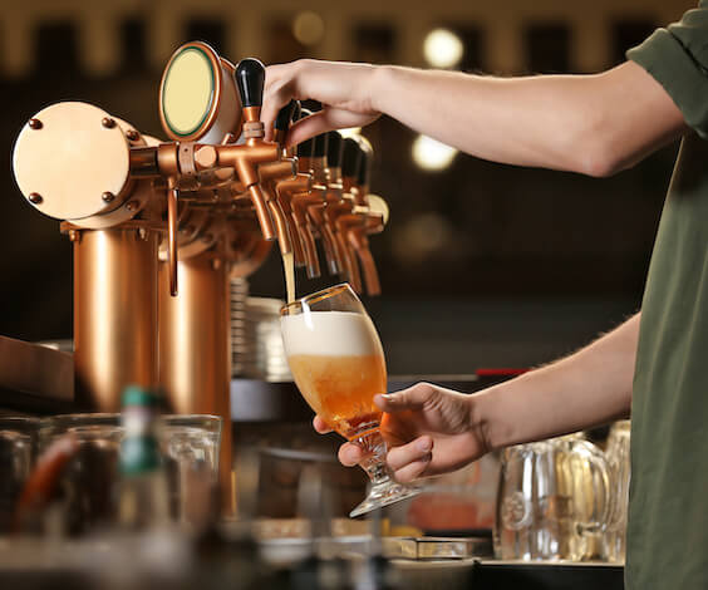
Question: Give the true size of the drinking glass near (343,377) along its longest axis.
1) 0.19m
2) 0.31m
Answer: 1

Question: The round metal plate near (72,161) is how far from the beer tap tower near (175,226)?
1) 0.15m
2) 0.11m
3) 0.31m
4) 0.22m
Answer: 2

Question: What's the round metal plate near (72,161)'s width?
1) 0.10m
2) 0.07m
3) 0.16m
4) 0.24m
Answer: 1

